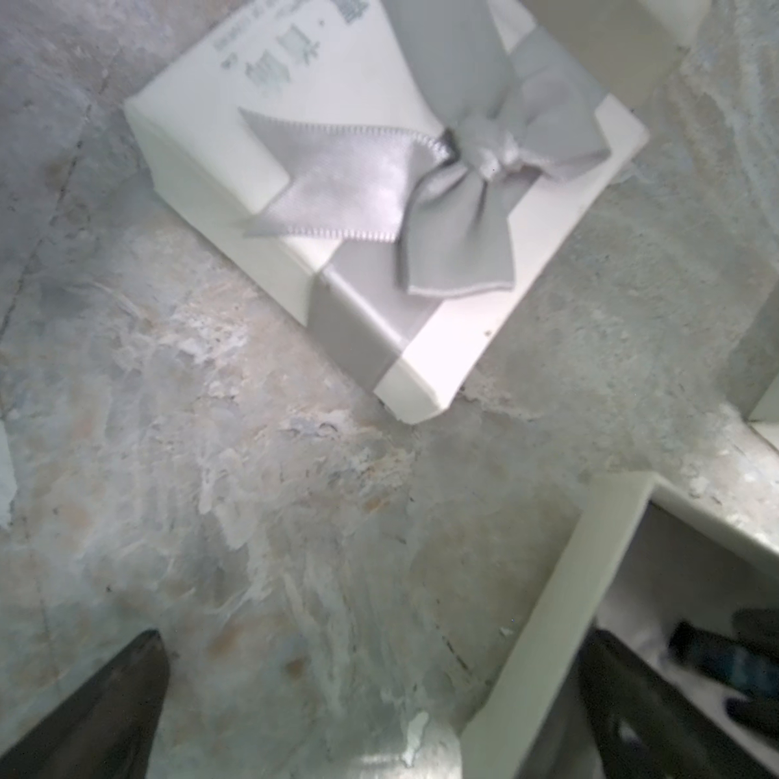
gripper pushed 5 cm where it points... still short of the grey ribbon bow at pixel [365, 169]? no
